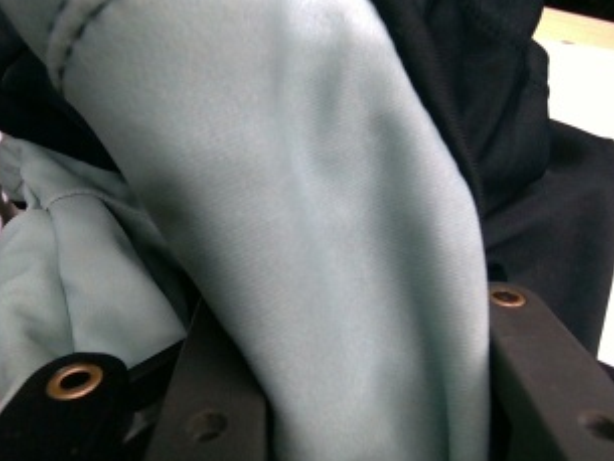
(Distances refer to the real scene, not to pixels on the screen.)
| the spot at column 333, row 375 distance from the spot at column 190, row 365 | 21 mm. |
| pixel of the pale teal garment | column 311, row 186 |
